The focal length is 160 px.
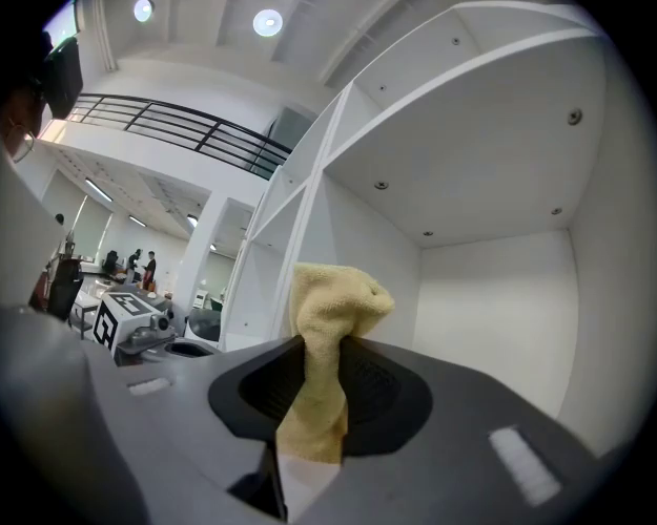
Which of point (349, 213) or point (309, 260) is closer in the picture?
point (309, 260)

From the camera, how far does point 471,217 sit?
0.519 ft

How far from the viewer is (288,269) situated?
141 millimetres

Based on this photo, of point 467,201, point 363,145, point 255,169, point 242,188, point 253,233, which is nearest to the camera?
point 363,145

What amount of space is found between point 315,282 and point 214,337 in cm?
133.5

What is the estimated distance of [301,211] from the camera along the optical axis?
168 millimetres

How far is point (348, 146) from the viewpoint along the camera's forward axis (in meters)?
0.121

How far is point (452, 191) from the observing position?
133 mm

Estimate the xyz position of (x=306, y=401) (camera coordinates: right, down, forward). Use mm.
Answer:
(-16, 104, 96)

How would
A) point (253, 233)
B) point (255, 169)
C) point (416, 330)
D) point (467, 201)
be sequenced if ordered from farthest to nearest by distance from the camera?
point (255, 169) → point (253, 233) → point (416, 330) → point (467, 201)

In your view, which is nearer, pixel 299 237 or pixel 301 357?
pixel 301 357

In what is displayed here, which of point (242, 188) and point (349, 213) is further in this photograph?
point (242, 188)

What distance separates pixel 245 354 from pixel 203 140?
288.9cm

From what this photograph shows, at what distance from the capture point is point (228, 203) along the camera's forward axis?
1837 mm

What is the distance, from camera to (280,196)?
565 mm

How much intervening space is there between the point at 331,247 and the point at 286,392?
0.404ft

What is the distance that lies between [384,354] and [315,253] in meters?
0.099

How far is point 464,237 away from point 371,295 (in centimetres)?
22.2

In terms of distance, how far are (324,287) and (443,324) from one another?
23.5 cm

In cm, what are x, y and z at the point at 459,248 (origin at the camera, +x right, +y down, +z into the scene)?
(22.3, -2.4, 22.5)

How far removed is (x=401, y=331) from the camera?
22.4 cm

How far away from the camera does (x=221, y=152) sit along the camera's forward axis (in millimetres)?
1770

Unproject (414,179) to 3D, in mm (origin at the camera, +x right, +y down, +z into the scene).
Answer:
(85, -82, 135)
